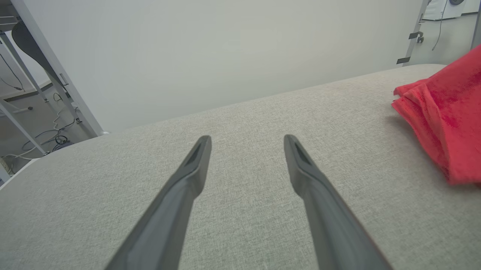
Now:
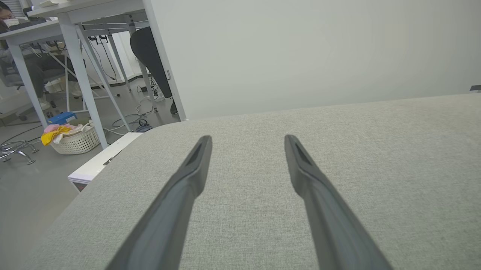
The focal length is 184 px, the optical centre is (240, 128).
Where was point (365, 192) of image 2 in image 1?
[308, 225]
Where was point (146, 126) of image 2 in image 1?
[66, 144]
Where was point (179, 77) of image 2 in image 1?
[78, 81]
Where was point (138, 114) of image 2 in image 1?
[56, 129]
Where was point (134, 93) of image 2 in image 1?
[52, 103]
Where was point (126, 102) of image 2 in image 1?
[41, 116]
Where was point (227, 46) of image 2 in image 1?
[135, 34]
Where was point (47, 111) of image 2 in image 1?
out of view
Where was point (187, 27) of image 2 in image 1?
[73, 12]
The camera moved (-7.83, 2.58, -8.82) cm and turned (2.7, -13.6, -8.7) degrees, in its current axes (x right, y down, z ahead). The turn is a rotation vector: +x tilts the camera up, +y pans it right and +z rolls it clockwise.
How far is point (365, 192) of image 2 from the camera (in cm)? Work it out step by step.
Match in image 1: (308, 225)
Lens distortion: small
With the camera's turn undone = (308, 225) rotated by (-2.7, 13.6, 8.7) degrees = (347, 263)
Disparity in y = 263 - 192 = 71 px
Pixels from centre = 263 - 128 = 135 px
Depth = (focal length * move down - pixels from centre * move ahead) / disparity = (184 * 2.58 - 135 * (-8.82)) / 71 = (474.72 - (-1190.7)) / 71 = 1665.42 / 71 = 23.5 cm
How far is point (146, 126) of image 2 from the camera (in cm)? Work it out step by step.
Match in image 1: (66, 144)
Lens distortion: too large to triangulate
Depth: about 141.3 cm
